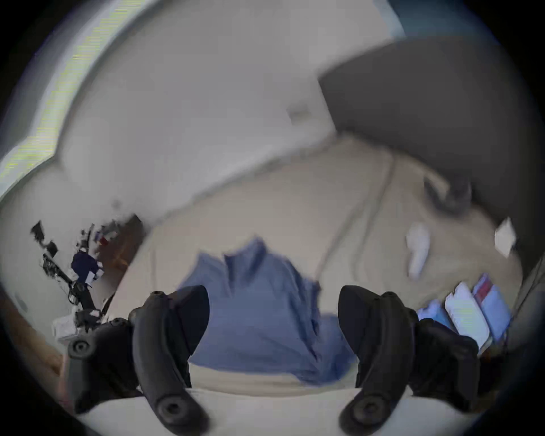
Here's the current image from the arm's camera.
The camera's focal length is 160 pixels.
estimated 3D distance, the surface at (147, 232) to the surface at (240, 146) ... 1564mm
the surface at (240, 146) depth from viewpoint ... 1227mm
the surface at (299, 219) camera range ... 586mm
depth to the surface at (147, 232) ... 1624mm
the surface at (368, 109) ↔ the surface at (225, 79) distance ... 1017mm
line length the surface at (327, 115) to the surface at (299, 219) ... 1077mm
